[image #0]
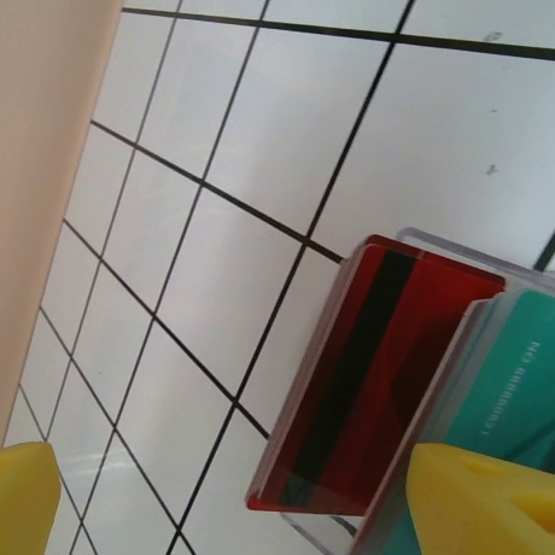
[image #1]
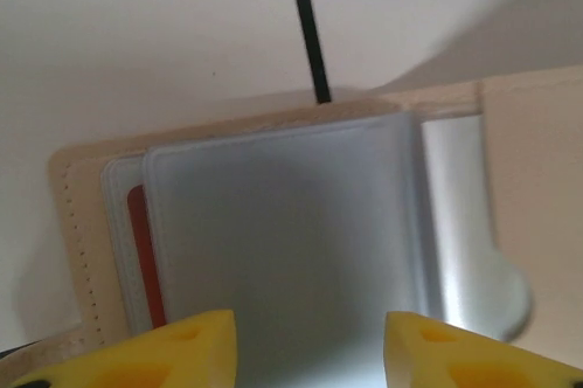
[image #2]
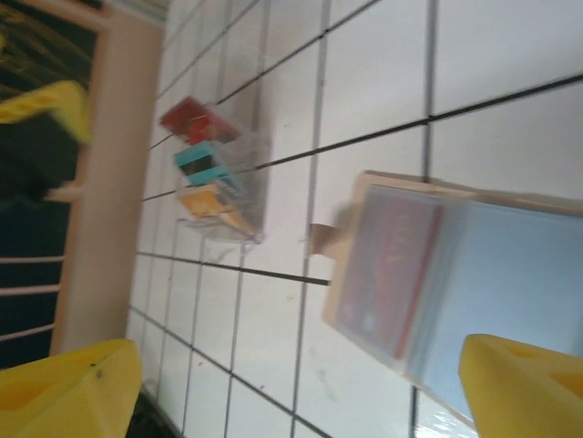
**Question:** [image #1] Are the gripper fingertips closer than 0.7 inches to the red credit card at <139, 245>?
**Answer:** no

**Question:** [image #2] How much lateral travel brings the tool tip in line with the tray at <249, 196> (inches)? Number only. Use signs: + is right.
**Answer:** -1.6

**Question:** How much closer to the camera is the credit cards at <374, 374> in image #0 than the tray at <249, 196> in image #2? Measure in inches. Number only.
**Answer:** 7.7

